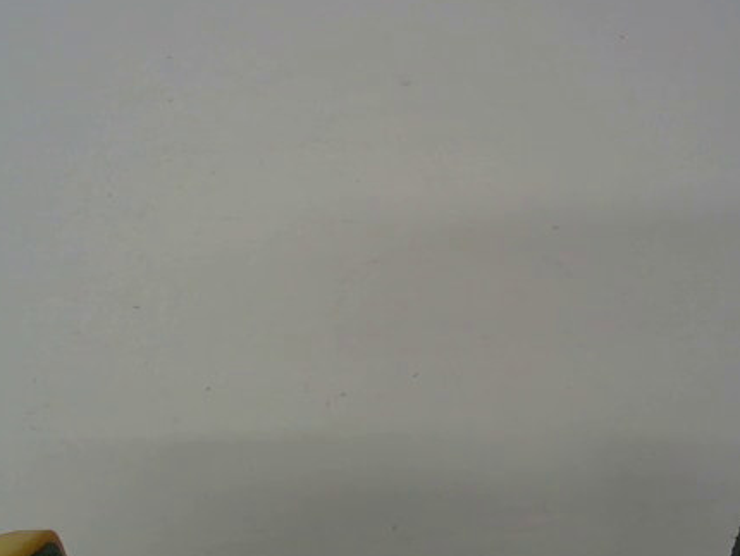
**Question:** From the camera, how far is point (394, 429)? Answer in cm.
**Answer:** about 16.1 cm

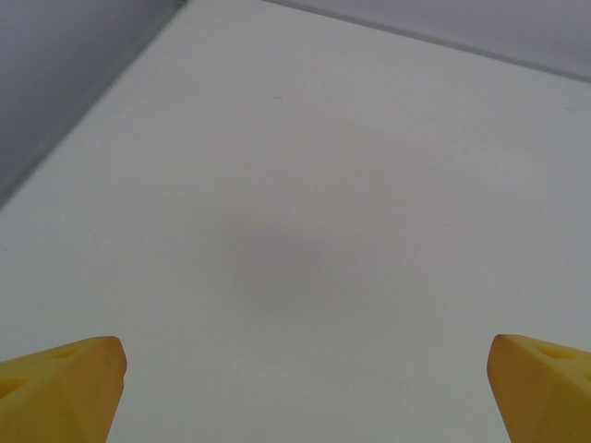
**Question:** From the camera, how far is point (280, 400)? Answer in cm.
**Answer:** about 21.3 cm

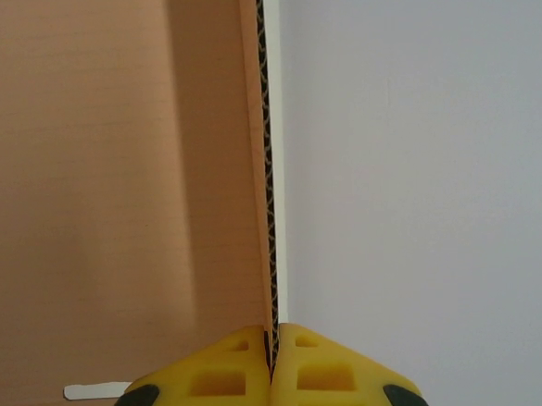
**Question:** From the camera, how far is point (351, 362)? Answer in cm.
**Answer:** about 7.1 cm

